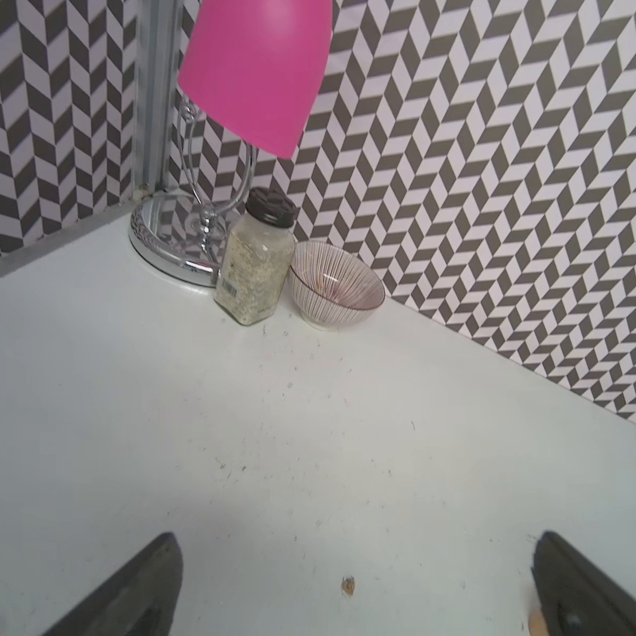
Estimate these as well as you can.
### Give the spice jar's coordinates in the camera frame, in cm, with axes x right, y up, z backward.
[-7.9, 8.7, -30.8]

